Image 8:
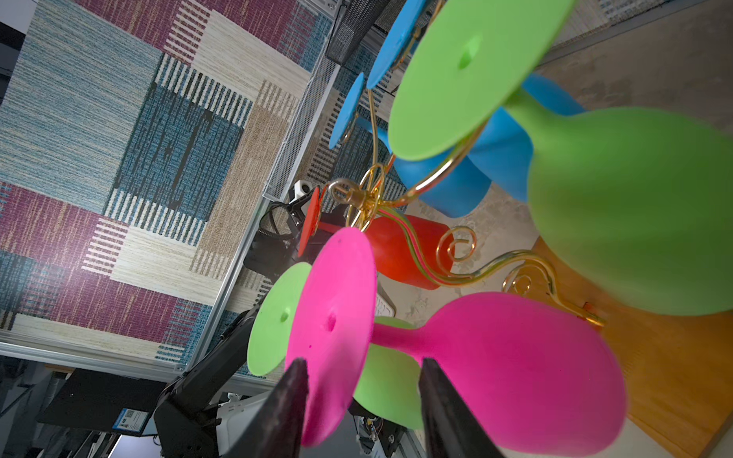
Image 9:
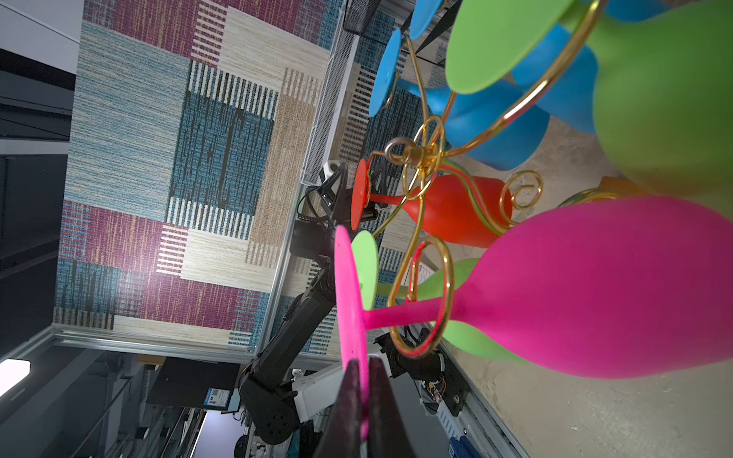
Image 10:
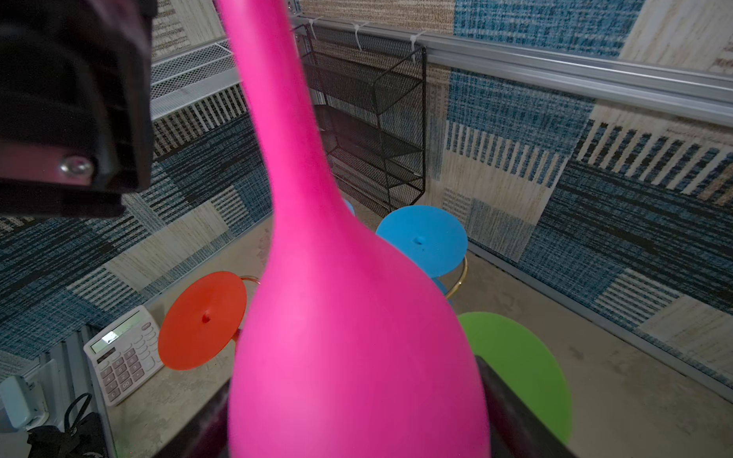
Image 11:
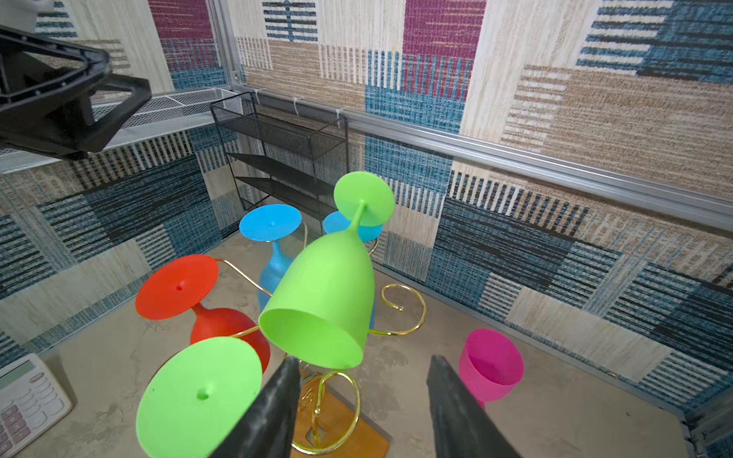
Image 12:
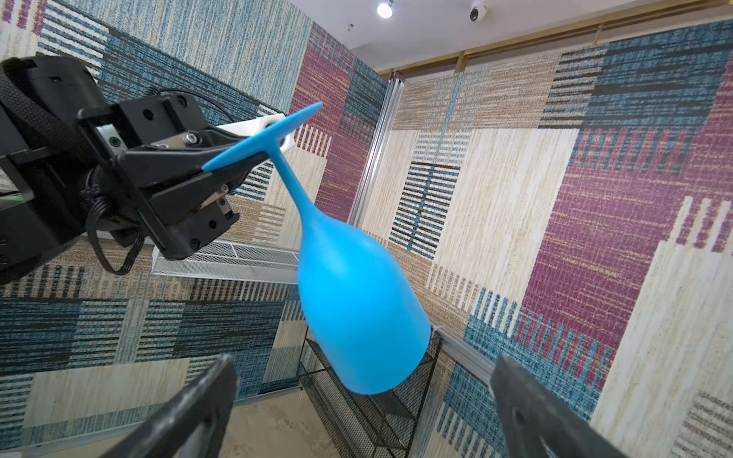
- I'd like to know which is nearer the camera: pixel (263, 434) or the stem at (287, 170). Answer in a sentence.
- It's the stem at (287, 170).
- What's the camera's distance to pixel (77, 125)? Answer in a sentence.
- The depth is 156mm.
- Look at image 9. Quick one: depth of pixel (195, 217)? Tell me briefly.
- Roughly 728mm.
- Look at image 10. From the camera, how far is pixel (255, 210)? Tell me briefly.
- Maybe 815mm.
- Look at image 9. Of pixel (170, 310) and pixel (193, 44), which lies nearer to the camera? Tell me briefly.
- Going with pixel (193, 44).
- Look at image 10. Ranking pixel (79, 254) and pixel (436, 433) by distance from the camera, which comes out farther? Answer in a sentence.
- The farther one is pixel (79, 254).
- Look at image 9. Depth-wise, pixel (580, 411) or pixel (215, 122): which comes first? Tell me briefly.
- Pixel (580, 411), it seems.
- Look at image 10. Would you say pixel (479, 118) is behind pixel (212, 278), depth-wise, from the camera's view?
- yes
